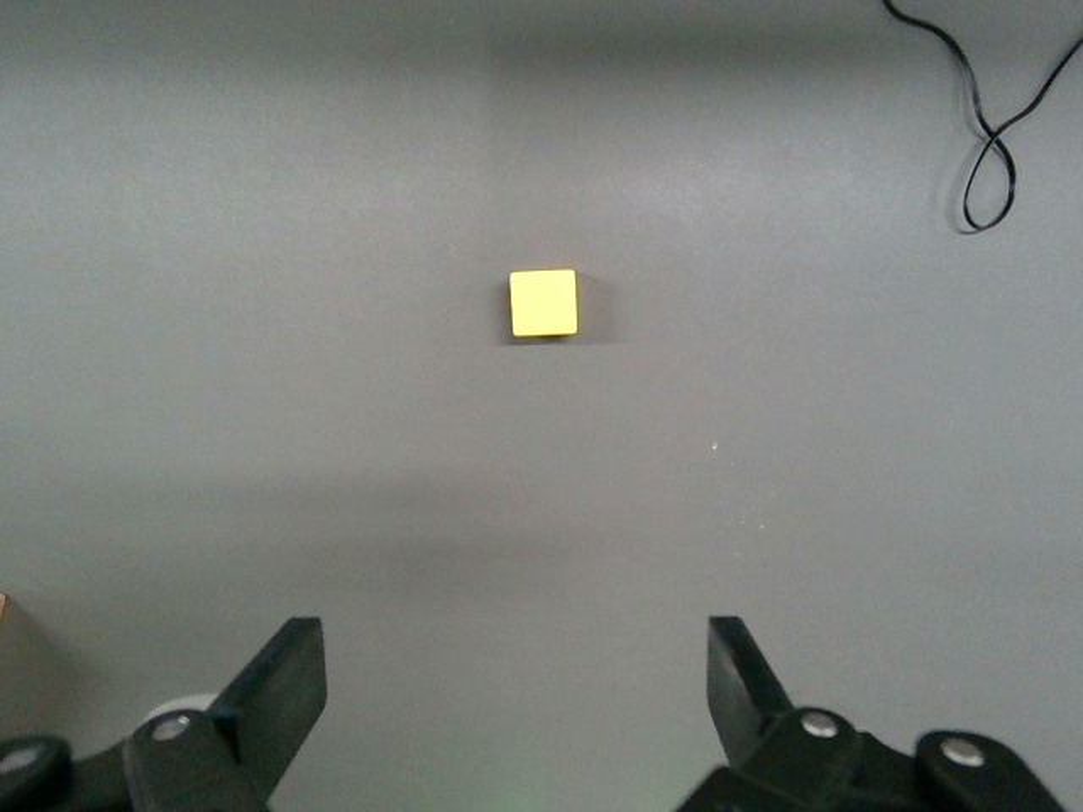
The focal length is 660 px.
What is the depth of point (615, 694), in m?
0.62
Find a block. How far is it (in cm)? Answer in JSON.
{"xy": [544, 295], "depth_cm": 50.5}
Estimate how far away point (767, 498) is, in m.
0.58
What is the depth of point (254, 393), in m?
0.59
